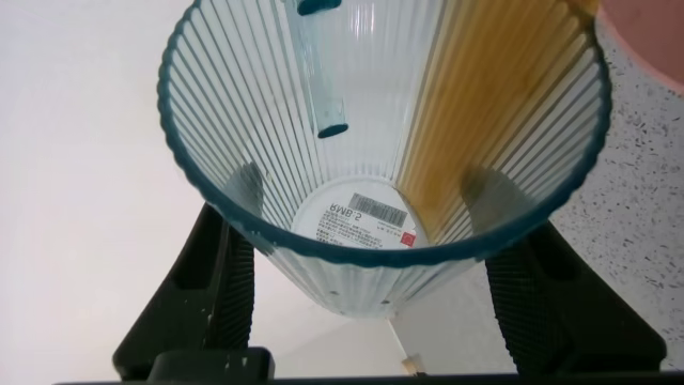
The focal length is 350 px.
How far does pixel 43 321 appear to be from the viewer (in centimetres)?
51.7

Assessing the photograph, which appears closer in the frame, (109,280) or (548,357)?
(548,357)

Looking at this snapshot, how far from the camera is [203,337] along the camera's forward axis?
0.07 meters

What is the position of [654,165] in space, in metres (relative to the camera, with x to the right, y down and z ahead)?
(0.190, -0.015, 0.203)

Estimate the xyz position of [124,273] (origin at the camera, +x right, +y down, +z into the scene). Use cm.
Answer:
(-31.5, 12.3, 51.3)

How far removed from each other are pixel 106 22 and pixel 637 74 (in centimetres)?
38.5

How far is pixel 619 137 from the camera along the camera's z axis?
21.6 centimetres

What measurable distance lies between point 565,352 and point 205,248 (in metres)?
0.08

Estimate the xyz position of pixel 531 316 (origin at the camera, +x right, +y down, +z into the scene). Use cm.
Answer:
(4.7, 3.0, 8.2)

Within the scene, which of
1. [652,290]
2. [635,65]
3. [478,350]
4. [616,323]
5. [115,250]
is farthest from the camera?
[478,350]

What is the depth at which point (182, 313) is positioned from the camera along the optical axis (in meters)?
0.07

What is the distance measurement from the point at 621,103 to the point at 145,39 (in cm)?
37.1

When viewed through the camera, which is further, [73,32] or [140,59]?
[140,59]

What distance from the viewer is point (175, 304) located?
0.07 m

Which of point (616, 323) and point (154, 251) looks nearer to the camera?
point (616, 323)

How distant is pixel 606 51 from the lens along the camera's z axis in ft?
0.67

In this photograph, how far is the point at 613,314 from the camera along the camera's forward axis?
0.07 metres

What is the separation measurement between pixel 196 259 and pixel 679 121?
0.804 feet

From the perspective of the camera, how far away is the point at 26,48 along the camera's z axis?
28.2 centimetres

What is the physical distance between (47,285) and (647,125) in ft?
2.15

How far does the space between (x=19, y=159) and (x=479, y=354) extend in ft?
2.29

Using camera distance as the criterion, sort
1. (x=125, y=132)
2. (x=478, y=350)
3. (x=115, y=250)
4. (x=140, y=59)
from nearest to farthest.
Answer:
(x=140, y=59) → (x=125, y=132) → (x=115, y=250) → (x=478, y=350)

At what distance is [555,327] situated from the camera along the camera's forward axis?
7.2 centimetres
